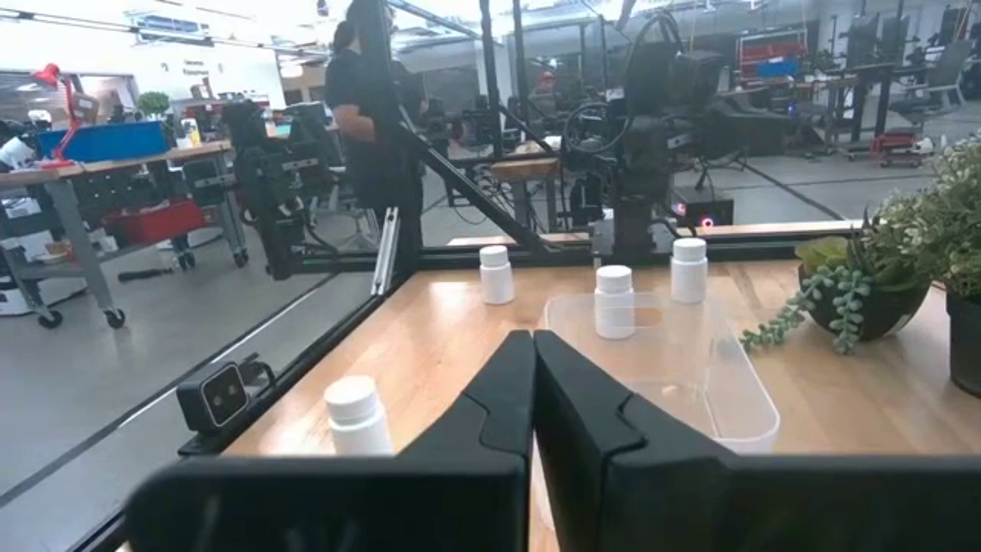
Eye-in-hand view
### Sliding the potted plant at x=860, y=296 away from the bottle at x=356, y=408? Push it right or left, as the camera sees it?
Right

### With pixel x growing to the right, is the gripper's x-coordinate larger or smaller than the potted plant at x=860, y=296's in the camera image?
Smaller

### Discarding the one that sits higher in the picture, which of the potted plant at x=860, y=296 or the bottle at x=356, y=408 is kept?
The bottle

